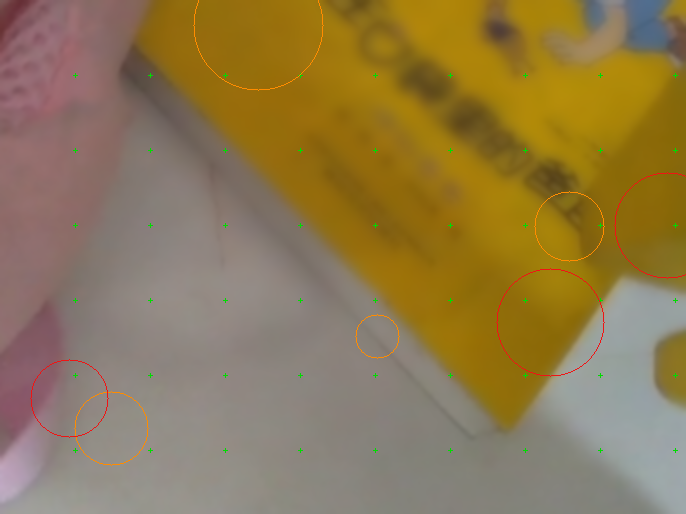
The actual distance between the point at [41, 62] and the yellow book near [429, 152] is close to 4.5 in.
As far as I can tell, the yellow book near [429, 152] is 9.0 in from the camera.
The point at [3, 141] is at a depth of 5.3 in.
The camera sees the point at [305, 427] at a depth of 8.2 in.
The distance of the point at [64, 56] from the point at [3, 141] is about 0.8 in.
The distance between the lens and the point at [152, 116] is 8.5 in.
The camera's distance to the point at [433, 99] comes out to 9.3 in.
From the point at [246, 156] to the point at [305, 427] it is 2.7 in.
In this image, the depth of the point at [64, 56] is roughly 5.7 in.
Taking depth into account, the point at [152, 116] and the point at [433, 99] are 3.0 in apart.
